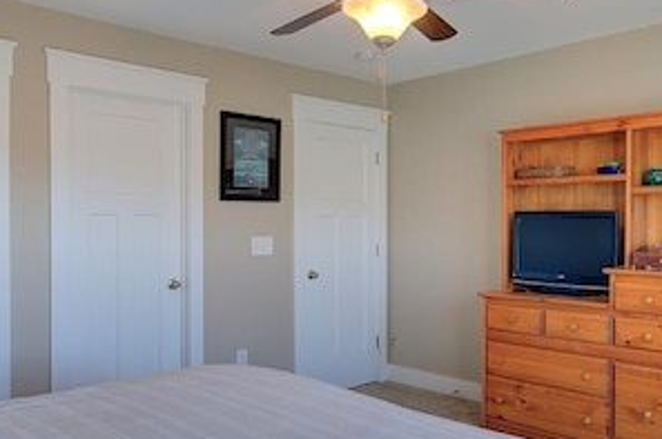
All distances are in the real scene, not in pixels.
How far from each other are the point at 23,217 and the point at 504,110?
3104 millimetres

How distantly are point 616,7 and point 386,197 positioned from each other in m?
2.35

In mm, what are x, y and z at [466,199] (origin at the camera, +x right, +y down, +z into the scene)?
(1040, -147, 4468)

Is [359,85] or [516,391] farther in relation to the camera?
[359,85]

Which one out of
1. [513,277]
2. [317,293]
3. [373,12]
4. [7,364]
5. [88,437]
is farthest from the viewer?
[317,293]

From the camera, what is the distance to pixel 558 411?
3.28 m

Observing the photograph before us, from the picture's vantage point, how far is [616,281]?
10.1ft

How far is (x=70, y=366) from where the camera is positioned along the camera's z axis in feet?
11.2

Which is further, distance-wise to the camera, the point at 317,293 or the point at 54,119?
the point at 317,293

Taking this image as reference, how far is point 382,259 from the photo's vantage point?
16.4ft

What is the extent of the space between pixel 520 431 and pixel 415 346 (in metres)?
1.43

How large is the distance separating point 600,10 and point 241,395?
274cm

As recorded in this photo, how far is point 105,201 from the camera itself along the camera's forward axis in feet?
11.8

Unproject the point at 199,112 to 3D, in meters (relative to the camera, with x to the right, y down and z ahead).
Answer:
(-0.83, -0.69, 3.94)

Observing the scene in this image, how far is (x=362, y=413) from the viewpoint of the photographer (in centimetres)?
183

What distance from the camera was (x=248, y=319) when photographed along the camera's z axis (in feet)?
13.6

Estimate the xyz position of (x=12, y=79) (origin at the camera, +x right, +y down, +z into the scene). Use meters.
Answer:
(-1.65, -0.73, 3.25)

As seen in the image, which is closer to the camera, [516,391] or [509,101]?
[516,391]

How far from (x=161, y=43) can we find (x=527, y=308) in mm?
2739

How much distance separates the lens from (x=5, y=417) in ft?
6.24

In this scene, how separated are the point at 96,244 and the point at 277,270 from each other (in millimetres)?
1258

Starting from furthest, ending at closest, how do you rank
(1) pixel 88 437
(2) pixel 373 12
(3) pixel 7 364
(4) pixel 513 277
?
(4) pixel 513 277, (3) pixel 7 364, (2) pixel 373 12, (1) pixel 88 437

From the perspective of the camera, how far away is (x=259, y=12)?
3.35 m
